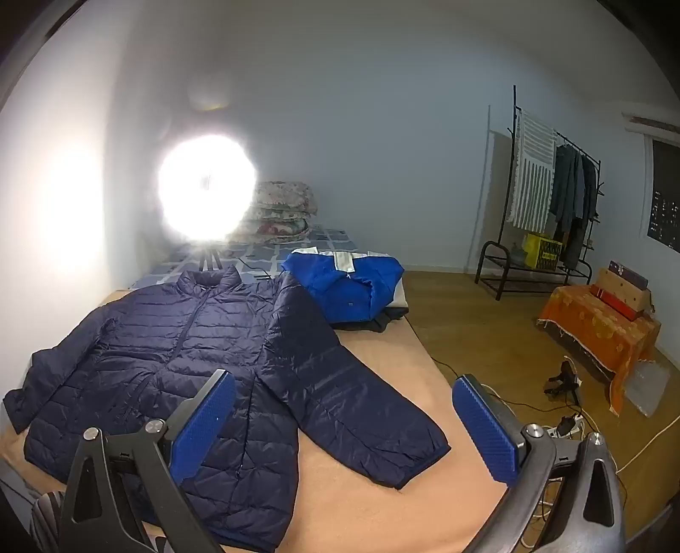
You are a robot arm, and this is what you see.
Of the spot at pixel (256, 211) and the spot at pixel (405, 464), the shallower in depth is the spot at pixel (405, 464).
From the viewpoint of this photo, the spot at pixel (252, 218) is 1346 mm away.
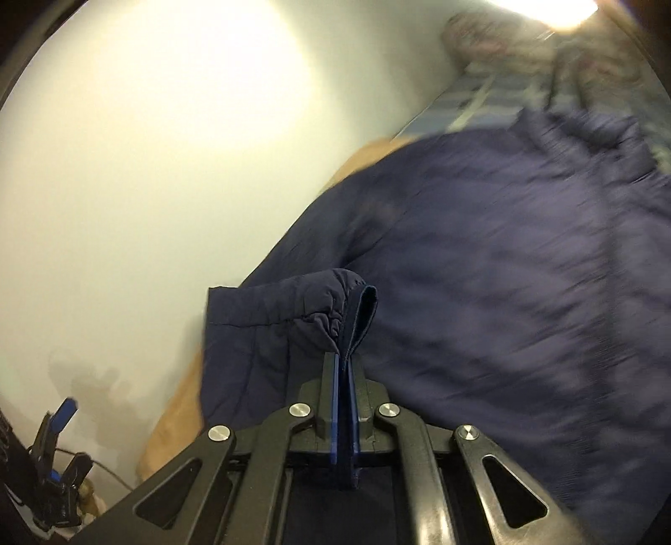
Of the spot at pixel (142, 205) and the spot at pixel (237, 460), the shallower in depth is the spot at pixel (237, 460).
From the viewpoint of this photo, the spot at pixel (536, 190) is 184 mm away.
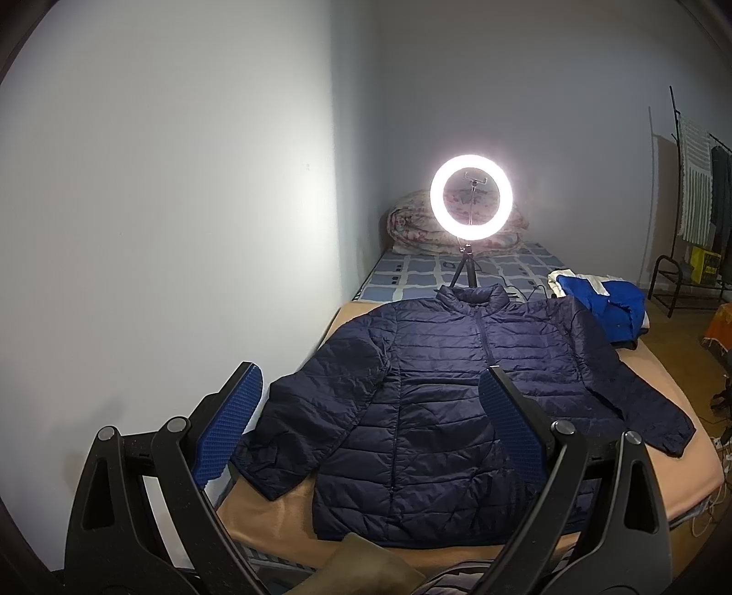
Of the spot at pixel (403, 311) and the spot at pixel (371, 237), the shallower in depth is the spot at pixel (403, 311).
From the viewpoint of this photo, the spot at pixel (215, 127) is 324 mm away.
